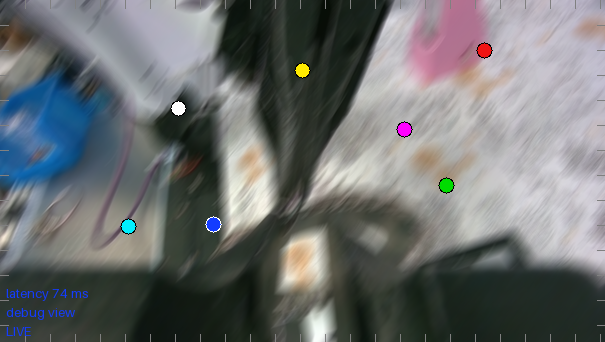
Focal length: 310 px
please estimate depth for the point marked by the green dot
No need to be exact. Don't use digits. forty-three centimetres
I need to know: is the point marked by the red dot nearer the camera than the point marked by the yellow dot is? no
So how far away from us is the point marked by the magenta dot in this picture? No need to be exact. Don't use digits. fifty centimetres
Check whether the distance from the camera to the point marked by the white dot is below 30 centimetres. no
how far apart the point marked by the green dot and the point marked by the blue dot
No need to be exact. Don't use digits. thirty-seven centimetres
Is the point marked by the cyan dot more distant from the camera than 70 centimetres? no
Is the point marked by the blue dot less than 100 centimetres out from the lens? yes
